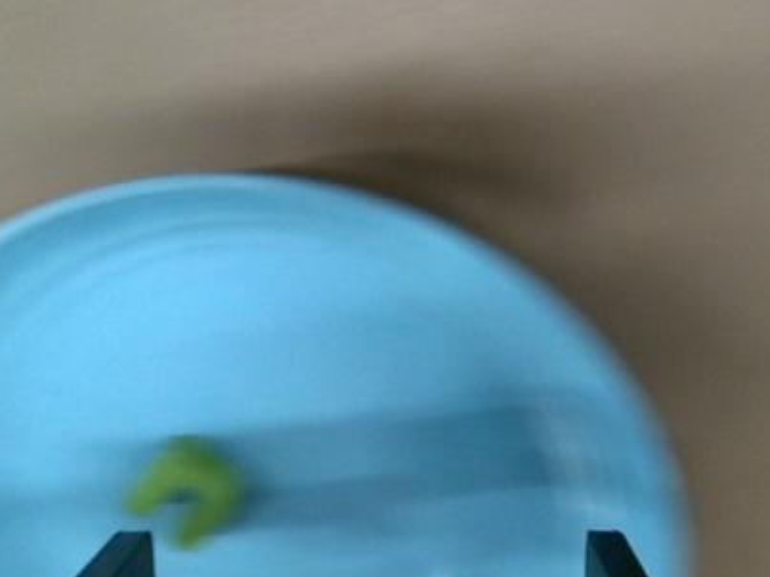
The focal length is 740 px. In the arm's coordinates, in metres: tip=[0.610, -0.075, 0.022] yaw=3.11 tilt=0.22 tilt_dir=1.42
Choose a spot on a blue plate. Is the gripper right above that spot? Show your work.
Blue plate: pixel (427, 423)
Going straight down, the gripper lands at: (378, 496)
Error right in the picture ≈ 0.012 m
Error up in the picture ≈ 0.020 m
Picture right, in the arm's axes = (cos(yaw), sin(yaw)) = (cos(3.11), sin(3.11)) = (-1.000, 0.032)
Picture up, in the arm's axes = (-sin(yaw), cos(yaw)) = (-0.032, -1.000)
Move = error right × picture right + error up × picture up = 0.012 × (-1.000, 0.032) + 0.020 × (-0.032, -1.000) = (-0.013, -0.020) m
Goal = tip + move = (0.610, -0.075) + (-0.013, -0.020) = (0.597, -0.095) m
Length of the move = √((-0.013)² + (-0.020)²) = 0.024 m
Lined up (within 0.02 m)? 0.024 ≥ 0.02, so no
